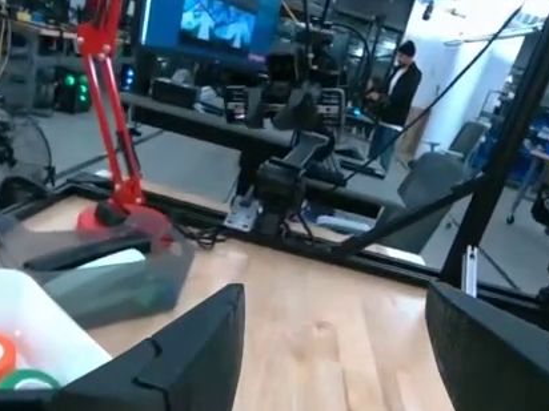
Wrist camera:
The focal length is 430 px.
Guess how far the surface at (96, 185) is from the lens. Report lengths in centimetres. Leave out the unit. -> 82.7
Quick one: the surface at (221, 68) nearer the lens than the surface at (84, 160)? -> Yes.
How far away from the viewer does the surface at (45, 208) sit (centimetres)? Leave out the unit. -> 71.5
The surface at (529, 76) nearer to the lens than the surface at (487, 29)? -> Yes.
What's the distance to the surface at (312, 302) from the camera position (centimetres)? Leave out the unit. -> 65.0
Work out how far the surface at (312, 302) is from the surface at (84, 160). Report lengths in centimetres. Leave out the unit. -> 328.9
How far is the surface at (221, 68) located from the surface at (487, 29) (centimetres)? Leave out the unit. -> 410.4
